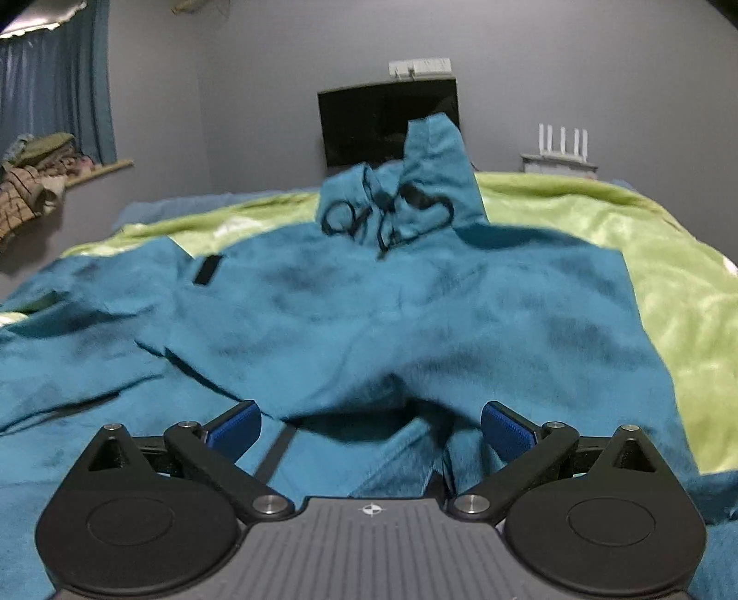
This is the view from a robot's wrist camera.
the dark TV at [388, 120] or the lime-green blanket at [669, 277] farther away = the dark TV
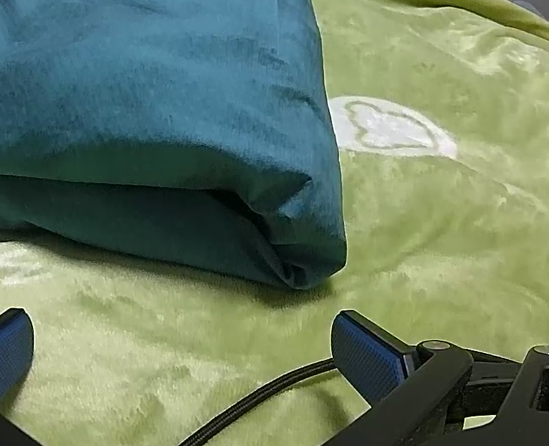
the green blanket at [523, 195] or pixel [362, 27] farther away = pixel [362, 27]
